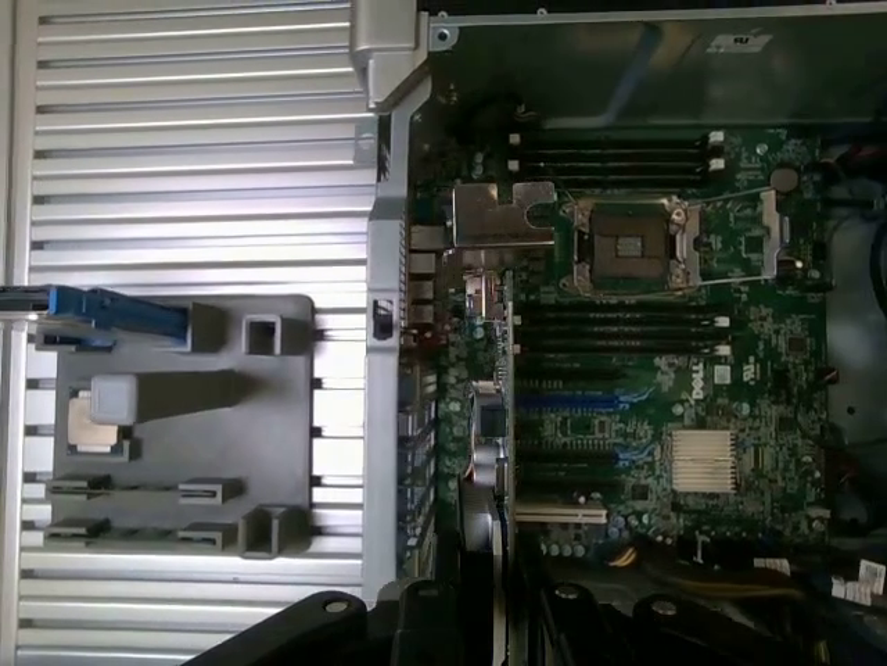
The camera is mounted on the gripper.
What distance separates the small grey holder block seen at <269, 530> from the camera, in inches? Leave out the unit.
16.4
In this image, is the small grey holder block seen at <269, 530> narrower than 3in? True or false?
true
